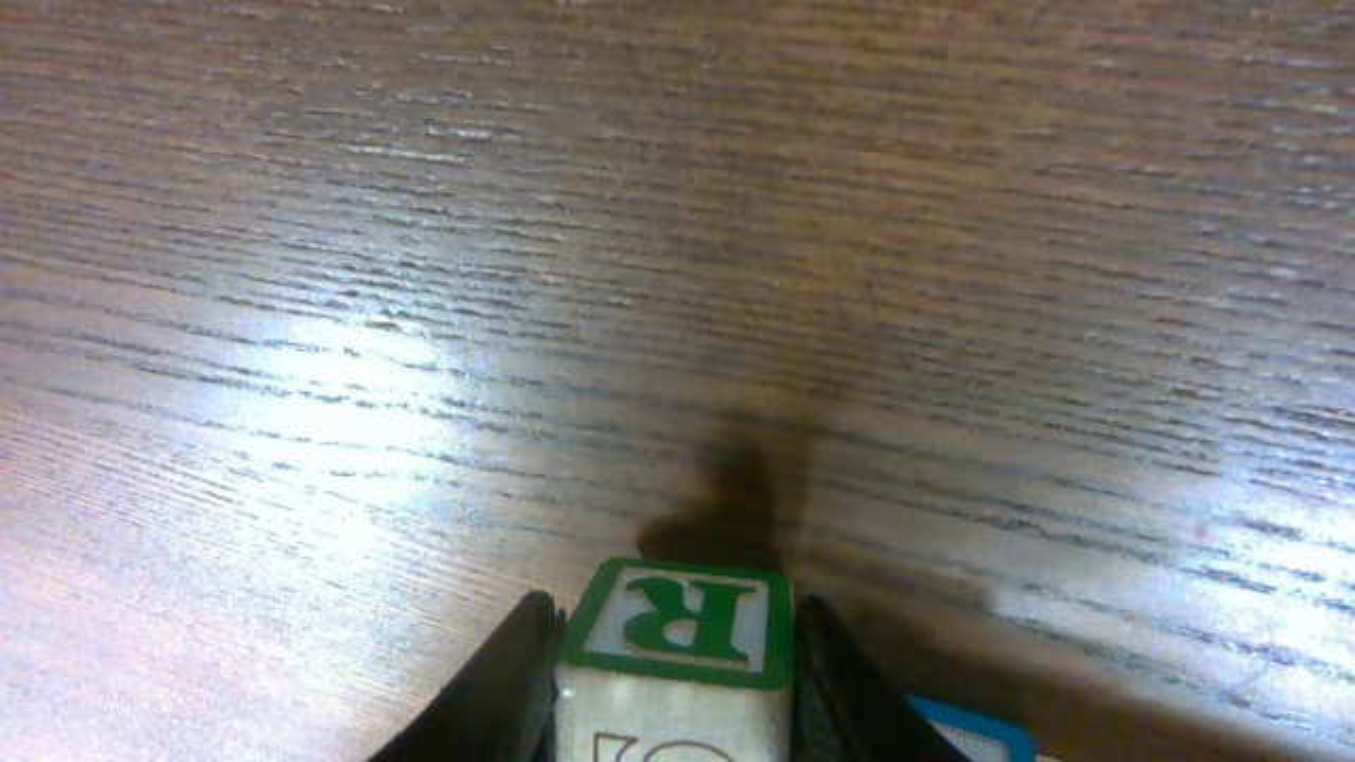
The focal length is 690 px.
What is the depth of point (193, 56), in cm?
9.7
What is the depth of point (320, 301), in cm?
11.1
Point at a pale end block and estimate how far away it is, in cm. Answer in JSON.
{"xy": [674, 669], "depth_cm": 7.8}
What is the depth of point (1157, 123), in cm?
7.0
